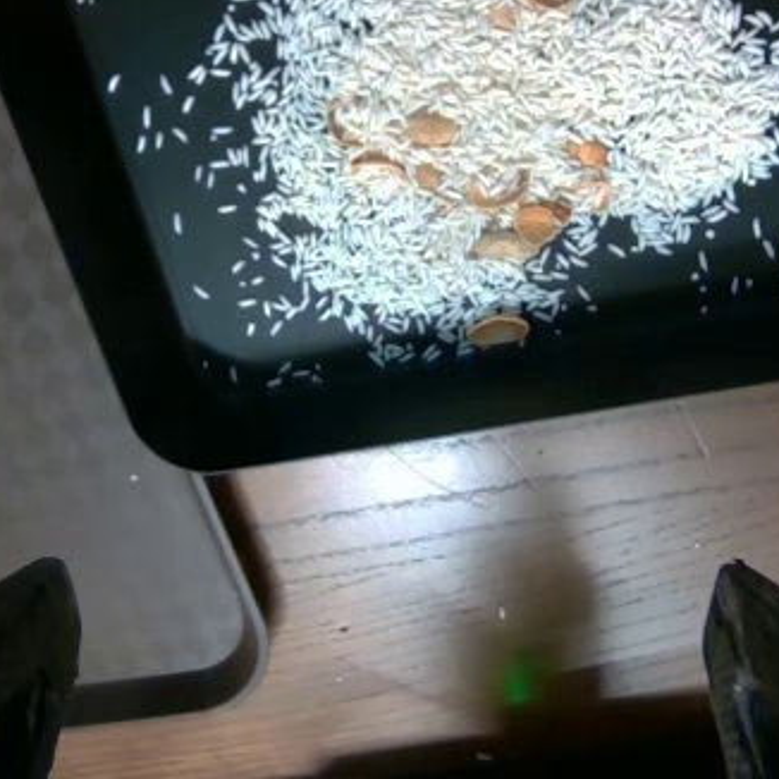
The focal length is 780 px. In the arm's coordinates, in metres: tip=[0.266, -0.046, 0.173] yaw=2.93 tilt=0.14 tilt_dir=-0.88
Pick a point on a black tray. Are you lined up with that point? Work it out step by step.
Black tray: pixel (653, 350)
Where the gripper would land: (444, 269)
Error right in the image ≈ 0.071 m
Error up in the image ≈ -0.024 m
Image right, in the arm's axes = (cos(yaw), sin(yaw)) = (cos(2.93), sin(2.93)) = (-0.978, 0.210)
Image up, in the arm's axes = (-sin(yaw), cos(yaw)) = (-0.210, -0.978)
Move = error right × image right + error up × image up = 0.071 × (-0.978, 0.210) + (-0.024) × (-0.210, -0.978) = (-0.064, 0.038) m
New position = tip + move = (0.266, -0.046) + (-0.064, 0.038) = (0.202, -0.008) m
Length of the move = √((-0.064)² + 0.038²) = 0.074 m
Lined up (within 0.02 m)? 0.074 ≥ 0.02, so no
